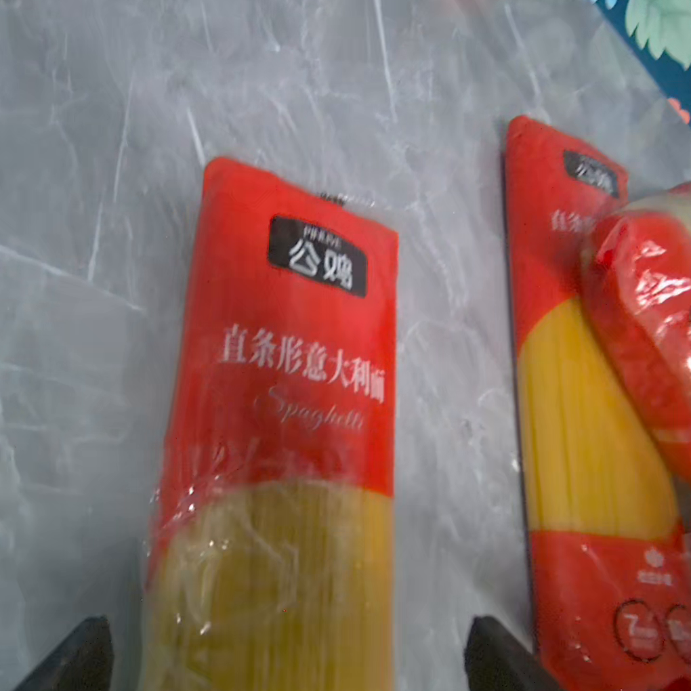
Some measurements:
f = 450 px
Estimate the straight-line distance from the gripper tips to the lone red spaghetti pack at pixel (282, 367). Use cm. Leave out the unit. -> 7.4
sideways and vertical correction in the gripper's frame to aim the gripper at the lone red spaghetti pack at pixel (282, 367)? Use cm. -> left 0.3, then up 2.9
